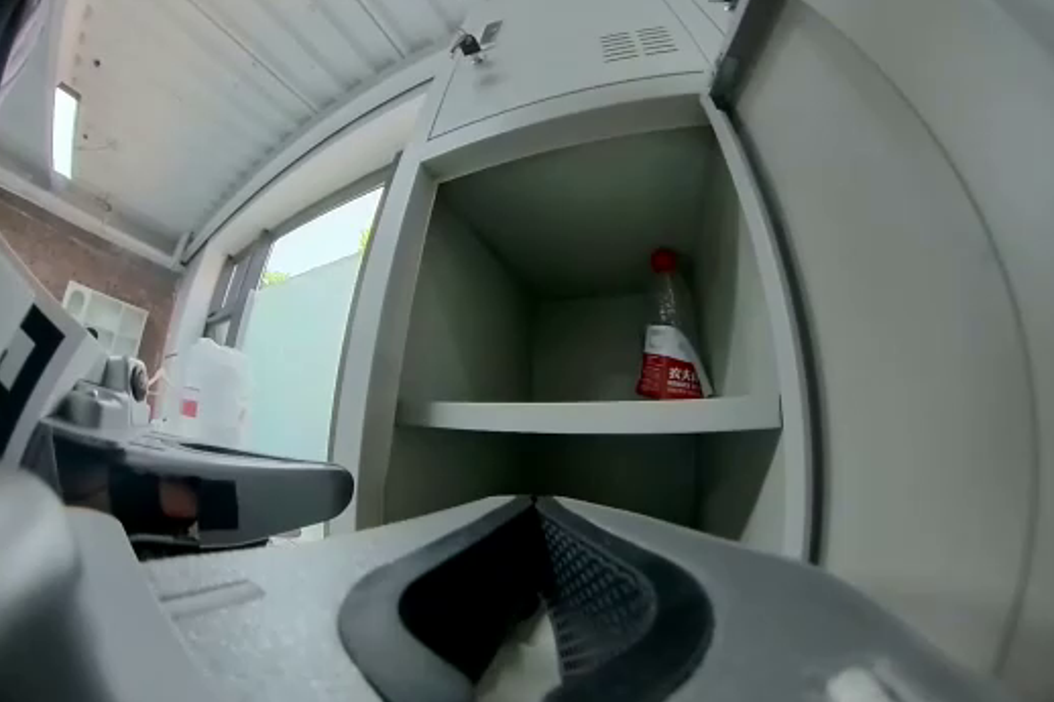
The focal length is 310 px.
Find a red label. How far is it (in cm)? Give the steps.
Location: (664, 377)
Edge pixels: (641, 376), (696, 376)
Apparent size = 696 - 641 = 55 px
Real size ≈ 6.5 cm
Distance = focal length * real size / apparent size = 310 * 6.5 / 55 = 36.6 cm
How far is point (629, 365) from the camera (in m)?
0.538
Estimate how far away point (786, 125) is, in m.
0.114
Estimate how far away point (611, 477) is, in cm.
50.5
